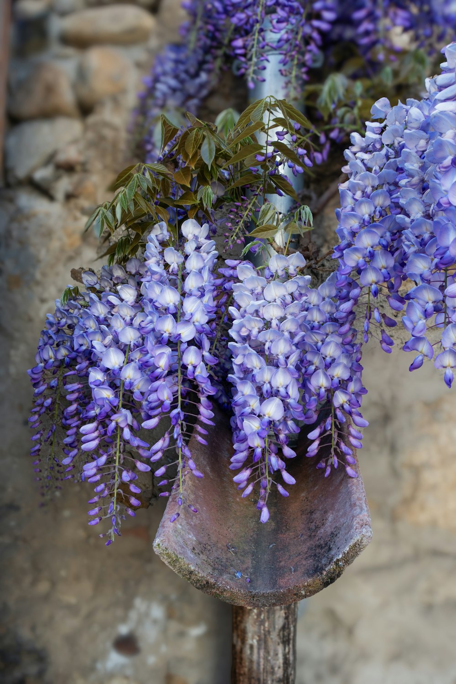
Of the two objects, the purple wisteria flower at (287, 373) and the rough stone at (107, 26), the larger is the purple wisteria flower.
The vertical metal pipe at (277, 92) has a width of 4 centimetres.
